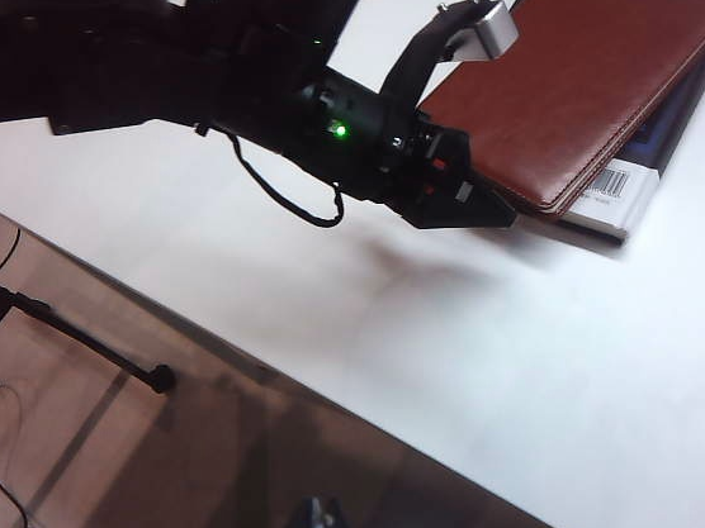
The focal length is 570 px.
1. Need depth of the black book located at (648, 182) from the camera.
It's 40.0 centimetres away.
2. Need depth of the counter located at (616, 379) from the camera.
It's 36.5 centimetres away.
3. Need depth of the red book located at (578, 80) from the camera.
It's 43.0 centimetres away.
4. Need depth of point (291, 180) from the camera.
It's 53.2 centimetres away.
